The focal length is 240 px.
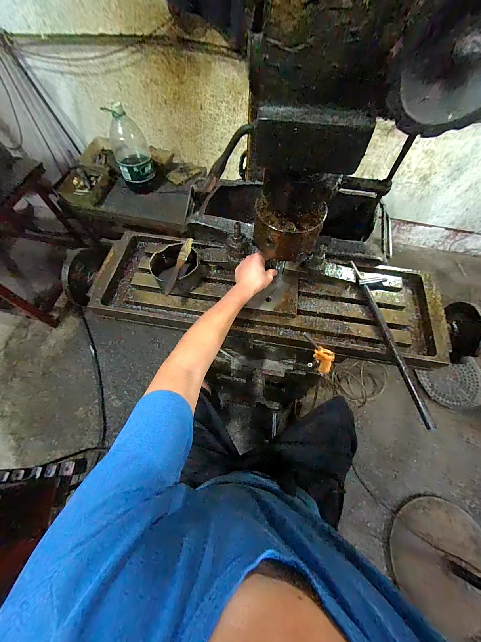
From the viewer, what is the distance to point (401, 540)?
1064 millimetres

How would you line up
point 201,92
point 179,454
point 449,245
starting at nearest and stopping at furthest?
point 179,454
point 201,92
point 449,245

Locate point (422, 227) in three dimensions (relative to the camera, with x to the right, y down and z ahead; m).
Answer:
(1.274, -0.651, 1.687)

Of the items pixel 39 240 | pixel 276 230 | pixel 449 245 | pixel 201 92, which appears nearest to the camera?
pixel 276 230

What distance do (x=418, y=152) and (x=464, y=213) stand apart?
1.872ft

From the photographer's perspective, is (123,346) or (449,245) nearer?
(123,346)

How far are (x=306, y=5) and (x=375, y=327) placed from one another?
0.50 m

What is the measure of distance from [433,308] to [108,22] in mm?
1766

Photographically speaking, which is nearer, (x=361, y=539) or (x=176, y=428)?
(x=176, y=428)

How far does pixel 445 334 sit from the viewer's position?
0.53m

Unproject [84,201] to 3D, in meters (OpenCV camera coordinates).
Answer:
(-0.859, -0.654, 1.322)

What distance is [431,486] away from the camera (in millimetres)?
1156

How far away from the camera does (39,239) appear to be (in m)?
1.51

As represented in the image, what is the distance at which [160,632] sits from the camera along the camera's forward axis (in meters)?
0.15

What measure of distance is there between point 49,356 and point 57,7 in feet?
5.60

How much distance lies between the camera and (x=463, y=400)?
1276 mm

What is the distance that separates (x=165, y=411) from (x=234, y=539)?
0.465 feet

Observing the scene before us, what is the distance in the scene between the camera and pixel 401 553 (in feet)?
3.43

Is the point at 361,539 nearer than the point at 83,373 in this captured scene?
Yes

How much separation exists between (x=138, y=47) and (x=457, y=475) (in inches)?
105.39

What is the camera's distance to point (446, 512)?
1099 mm

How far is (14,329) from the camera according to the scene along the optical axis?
1.47m

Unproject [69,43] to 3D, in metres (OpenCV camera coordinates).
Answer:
(-0.865, -1.400, 1.215)
